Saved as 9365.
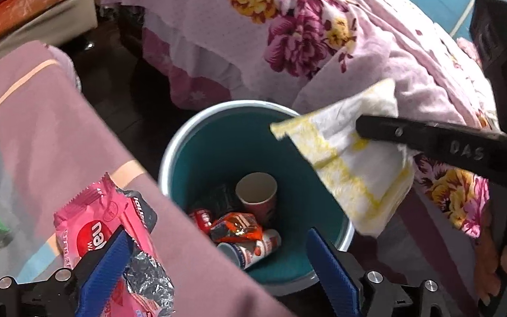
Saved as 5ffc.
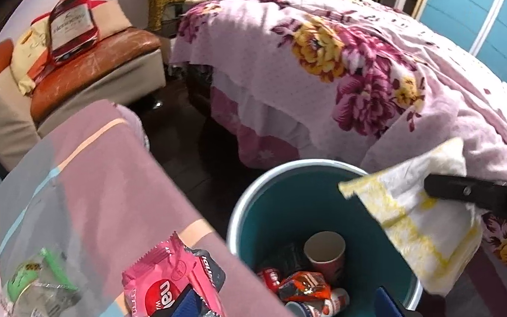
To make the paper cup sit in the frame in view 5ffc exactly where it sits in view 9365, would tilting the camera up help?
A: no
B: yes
A: no

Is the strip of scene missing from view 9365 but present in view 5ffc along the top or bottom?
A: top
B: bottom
A: top

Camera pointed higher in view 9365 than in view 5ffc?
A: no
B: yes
A: no

